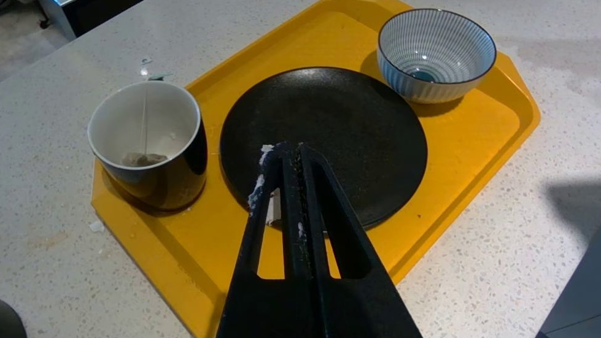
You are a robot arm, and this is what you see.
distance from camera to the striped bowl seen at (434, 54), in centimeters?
45.4 cm
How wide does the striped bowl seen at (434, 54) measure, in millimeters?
118 mm
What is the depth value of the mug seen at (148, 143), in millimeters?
372 mm
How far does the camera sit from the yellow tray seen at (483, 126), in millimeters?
422 mm
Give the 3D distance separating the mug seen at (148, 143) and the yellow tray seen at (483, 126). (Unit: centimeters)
34.5 cm
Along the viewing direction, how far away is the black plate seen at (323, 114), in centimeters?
42.9 cm
